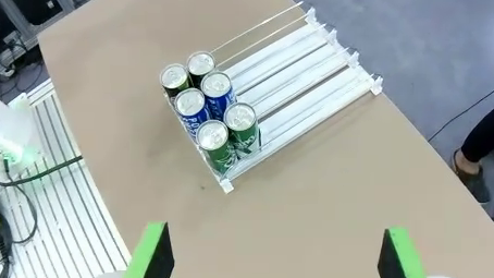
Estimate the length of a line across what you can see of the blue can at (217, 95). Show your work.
True size: about 4.3 cm
Edge pixels: (207, 99), (231, 91)
Size in the image = sqrt((231 - 207)^2 + (99 - 91)^2) = 25 px
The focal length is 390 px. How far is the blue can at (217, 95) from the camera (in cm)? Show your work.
Depth = focal length * true size / size in the image = 390 * 4.3 / 25 = 67.1 cm
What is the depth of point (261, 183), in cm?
72.2
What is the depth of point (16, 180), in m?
0.841
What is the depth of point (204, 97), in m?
0.642
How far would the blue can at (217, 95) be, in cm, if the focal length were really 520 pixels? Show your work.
Depth = focal length * true size / size in the image = 520 * 4.3 / 25 = 89.4 cm
